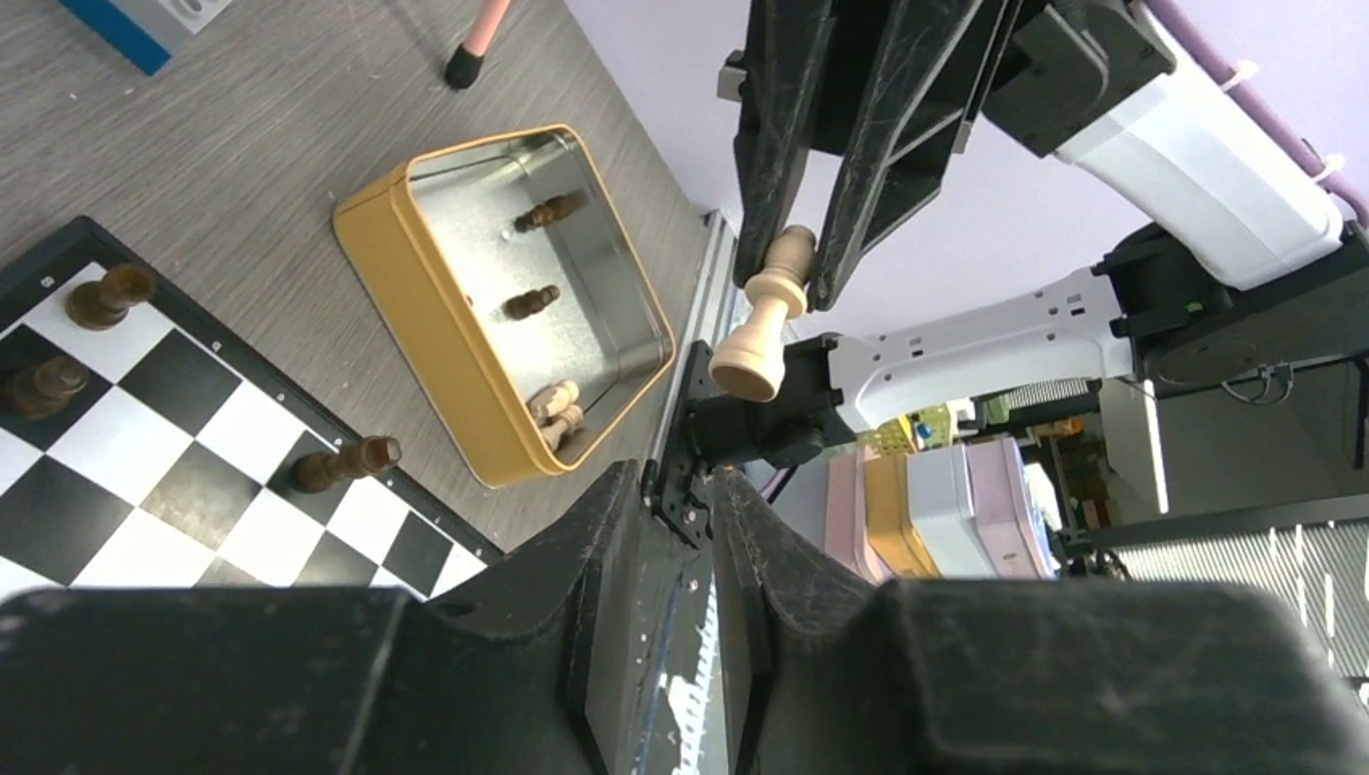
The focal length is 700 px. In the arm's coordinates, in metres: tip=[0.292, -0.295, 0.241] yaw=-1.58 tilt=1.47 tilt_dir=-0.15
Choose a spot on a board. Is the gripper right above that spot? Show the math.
Board: pixel (149, 499)
Going straight down, the gripper lands at: (182, 611)
Gap right in the image ≈ -0.029 m
Gap up in the image ≈ 0.032 m
Image right, in the arm's axes = (cos(yaw), sin(yaw)) = (cos(-1.58), sin(-1.58)) = (-0.009, -1.000)
Image up, in the arm's axes = (-sin(yaw), cos(yaw)) = (1.000, -0.009)
Move = gap right * image right + gap up * image up = -0.029 * (-0.009, -1.000) + 0.032 * (1.000, -0.009) = (0.032, 0.029) m
Goal = tip + move = (0.292, -0.295) + (0.032, 0.029) = (0.324, -0.266) m
Length of the move = sqrt(0.032^2 + 0.029^2) = 0.043 m
Lined up (within 0.02 m)? 0.043 >= 0.02, so no
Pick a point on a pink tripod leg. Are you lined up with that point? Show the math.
Pink tripod leg: pixel (464, 65)
Going straight down, the gripper lands at: (182, 611)
Gap right in the image ≈ 0.042 m
Gap up in the image ≈ 0.357 m
Image right, in the arm's axes = (cos(yaw), sin(yaw)) = (cos(-1.58), sin(-1.58)) = (-0.009, -1.000)
Image up, in the arm's axes = (-sin(yaw), cos(yaw)) = (1.000, -0.009)
Move = gap right * image right + gap up * image up = 0.042 * (-0.009, -1.000) + 0.357 * (1.000, -0.009) = (0.357, -0.045) m
Goal = tip + move = (0.292, -0.295) + (0.357, -0.045) = (0.649, -0.340) m
Length of the move = sqrt(0.357^2 + (-0.045)^2) = 0.360 m
Lined up (within 0.02 m)? 0.360 >= 0.02, so no
